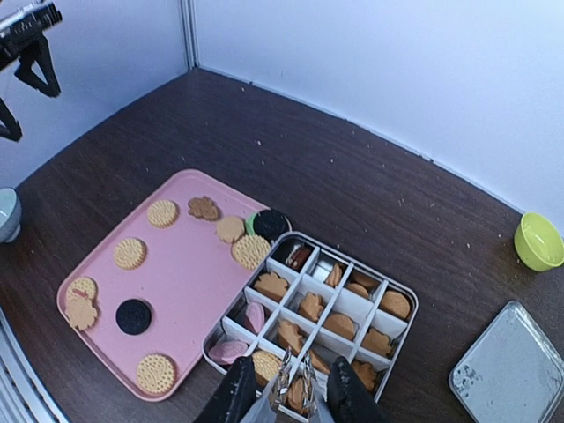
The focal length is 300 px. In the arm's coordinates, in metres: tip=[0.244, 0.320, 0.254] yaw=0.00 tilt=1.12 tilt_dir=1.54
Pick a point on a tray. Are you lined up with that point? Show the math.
Tray: pixel (365, 312)
Spot straight below the gripper: (279, 404)
Error right in the picture ≈ 0.096 m
Error up in the picture ≈ 0.098 m
Picture right, in the arm's axes = (cos(yaw), sin(yaw)) = (cos(0.00), sin(0.00)) = (1.000, 0.000)
Picture up, in the arm's axes = (-sin(yaw), cos(yaw)) = (0.000, 1.000)
Move = error right × picture right + error up × picture up = 0.096 × (1.000, 0.000) + 0.098 × (0.000, 1.000) = (0.096, 0.098) m
Target = tip + move = (0.244, 0.320) + (0.096, 0.098) = (0.340, 0.418) m
Distance to move = √(0.096² + 0.098²) = 0.137 m
Lined up (within 0.02 m)? 0.137 ≥ 0.02, so no
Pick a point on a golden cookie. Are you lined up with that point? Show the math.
Golden cookie: pixel (155, 369)
Spot straight below the gripper: (279, 404)
Error right in the picture ≈ -0.139 m
Error up in the picture ≈ 0.027 m
Picture right, in the arm's axes = (cos(yaw), sin(yaw)) = (cos(0.00), sin(0.00)) = (1.000, 0.000)
Picture up, in the arm's axes = (-sin(yaw), cos(yaw)) = (0.000, 1.000)
Move = error right × picture right + error up × picture up = -0.139 × (1.000, 0.000) + 0.027 × (0.000, 1.000) = (-0.139, 0.027) m
Target = tip + move = (0.244, 0.320) + (-0.139, 0.027) = (0.105, 0.347) m
Distance to move = √((-0.139)² + 0.027²) = 0.142 m
Lined up (within 0.02 m)? 0.142 ≥ 0.02, so no
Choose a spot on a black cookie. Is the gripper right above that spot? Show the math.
Black cookie: pixel (134, 313)
Spot straight below the gripper: (279, 404)
Error right in the picture ≈ -0.178 m
Error up in the picture ≈ 0.092 m
Picture right, in the arm's axes = (cos(yaw), sin(yaw)) = (cos(0.00), sin(0.00)) = (1.000, 0.000)
Picture up, in the arm's axes = (-sin(yaw), cos(yaw)) = (0.000, 1.000)
Move = error right × picture right + error up × picture up = -0.178 × (1.000, 0.000) + 0.092 × (0.000, 1.000) = (-0.178, 0.092) m
Target = tip + move = (0.244, 0.320) + (-0.178, 0.092) = (0.066, 0.412) m
Distance to move = √((-0.178)² + 0.092²) = 0.200 m
Lined up (within 0.02 m)? 0.200 ≥ 0.02, so no
